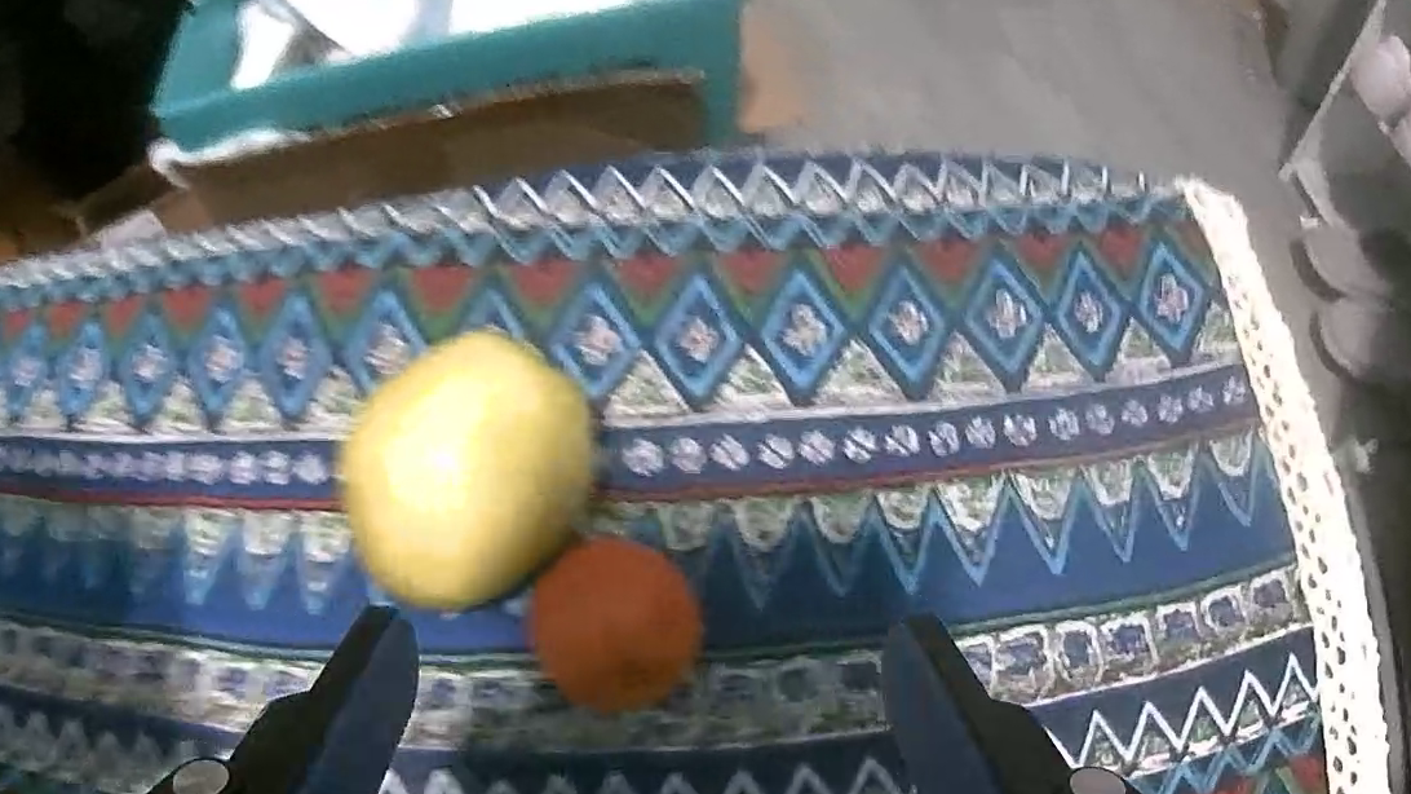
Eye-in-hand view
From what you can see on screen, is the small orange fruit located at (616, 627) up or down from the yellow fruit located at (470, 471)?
down

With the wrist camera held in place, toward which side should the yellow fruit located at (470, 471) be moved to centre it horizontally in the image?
right

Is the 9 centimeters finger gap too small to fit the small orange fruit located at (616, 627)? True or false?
false

